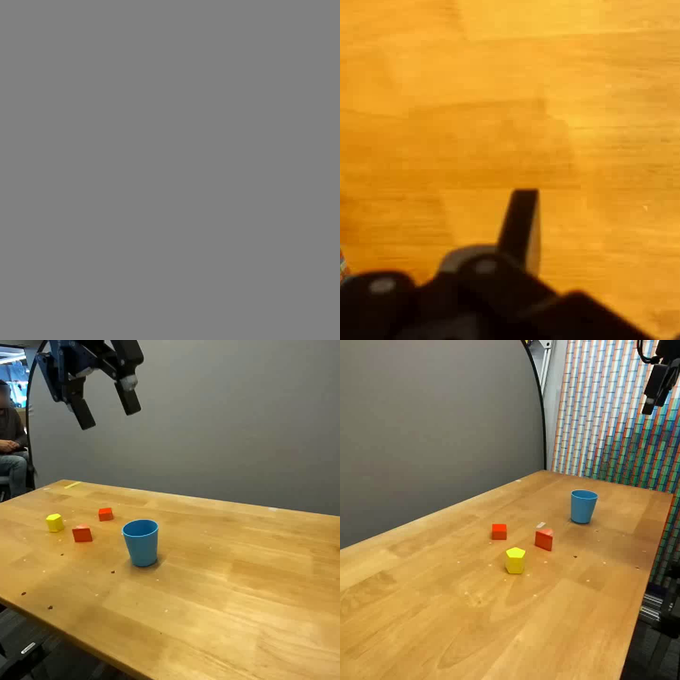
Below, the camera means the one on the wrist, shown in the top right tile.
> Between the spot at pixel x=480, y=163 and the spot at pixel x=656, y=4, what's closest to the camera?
spot at pixel x=656, y=4
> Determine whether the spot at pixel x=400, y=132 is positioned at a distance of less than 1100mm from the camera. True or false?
True.
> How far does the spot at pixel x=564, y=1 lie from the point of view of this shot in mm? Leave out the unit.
461
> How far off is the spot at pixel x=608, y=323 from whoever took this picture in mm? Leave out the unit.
89
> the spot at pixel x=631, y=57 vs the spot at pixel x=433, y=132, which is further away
spot at pixel x=433, y=132
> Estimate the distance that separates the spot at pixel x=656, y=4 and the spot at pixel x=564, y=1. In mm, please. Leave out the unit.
75
